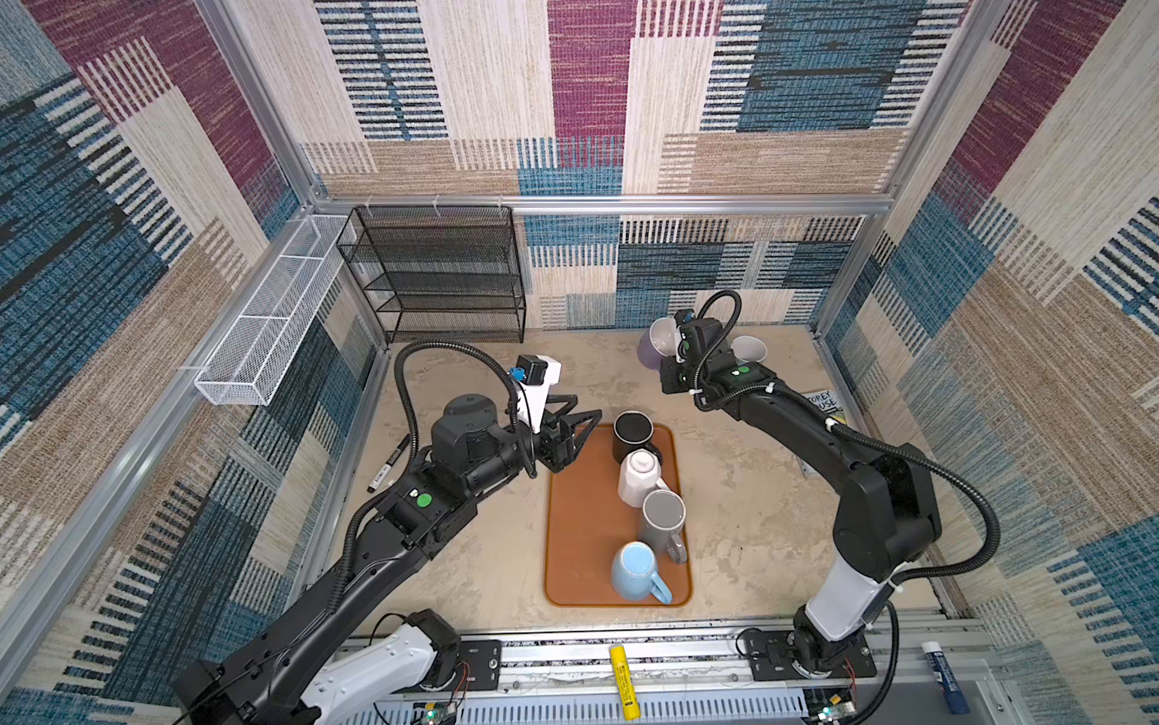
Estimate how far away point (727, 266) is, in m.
1.13
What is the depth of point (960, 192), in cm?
80.1
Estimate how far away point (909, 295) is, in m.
0.93
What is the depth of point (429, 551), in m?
0.49
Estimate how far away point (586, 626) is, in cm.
79.7
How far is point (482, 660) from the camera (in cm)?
75.0
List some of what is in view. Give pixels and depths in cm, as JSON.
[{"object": "grey mug", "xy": [664, 512], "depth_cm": 79.3}, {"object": "black mug", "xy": [632, 429], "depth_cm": 92.2}, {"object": "white mug", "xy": [640, 469], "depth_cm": 84.8}, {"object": "black wire shelf rack", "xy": [412, 263], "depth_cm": 110.6}]
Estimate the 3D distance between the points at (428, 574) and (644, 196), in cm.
86.5
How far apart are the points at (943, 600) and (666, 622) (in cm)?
53.0
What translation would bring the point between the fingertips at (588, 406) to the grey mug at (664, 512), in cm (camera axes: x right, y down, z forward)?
13.3, 19.1, 13.9
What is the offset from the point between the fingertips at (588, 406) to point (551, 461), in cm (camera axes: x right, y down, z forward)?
-4.7, 6.4, -7.5
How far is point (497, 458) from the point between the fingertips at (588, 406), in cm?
16.2
